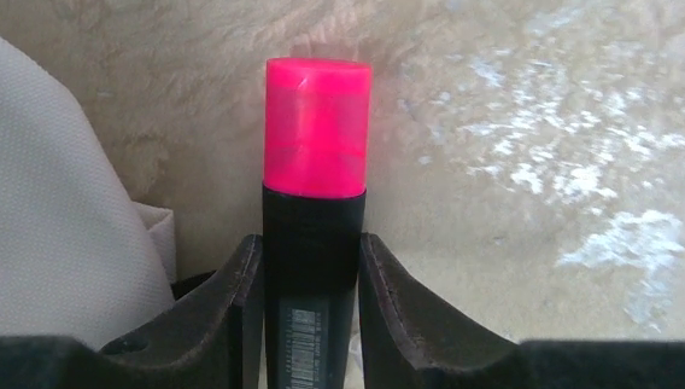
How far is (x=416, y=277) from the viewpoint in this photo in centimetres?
15.8

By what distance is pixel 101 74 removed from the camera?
0.145 m

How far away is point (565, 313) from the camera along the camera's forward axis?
0.158 metres

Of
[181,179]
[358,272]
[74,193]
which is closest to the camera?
[74,193]

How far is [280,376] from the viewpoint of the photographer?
155 mm

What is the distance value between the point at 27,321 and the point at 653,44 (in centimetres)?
16.0

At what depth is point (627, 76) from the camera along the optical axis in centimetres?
13.4

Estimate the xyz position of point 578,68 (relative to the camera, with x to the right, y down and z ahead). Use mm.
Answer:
(60, -32, 135)

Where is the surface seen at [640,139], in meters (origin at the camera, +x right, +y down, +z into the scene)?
(0.078, -0.014, 0.139)

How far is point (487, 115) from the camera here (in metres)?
0.140

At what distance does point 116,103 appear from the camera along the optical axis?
147 mm

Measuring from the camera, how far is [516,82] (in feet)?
0.450

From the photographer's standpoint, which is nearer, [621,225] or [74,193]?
[74,193]

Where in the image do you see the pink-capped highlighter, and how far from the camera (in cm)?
(314, 244), 13.7 cm

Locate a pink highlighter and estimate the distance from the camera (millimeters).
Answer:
(316,135), 126 millimeters

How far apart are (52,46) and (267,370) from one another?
0.372 ft

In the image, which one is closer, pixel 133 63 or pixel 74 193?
pixel 74 193

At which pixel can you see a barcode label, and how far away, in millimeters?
(300,342), 149 millimeters

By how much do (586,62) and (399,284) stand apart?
77 millimetres
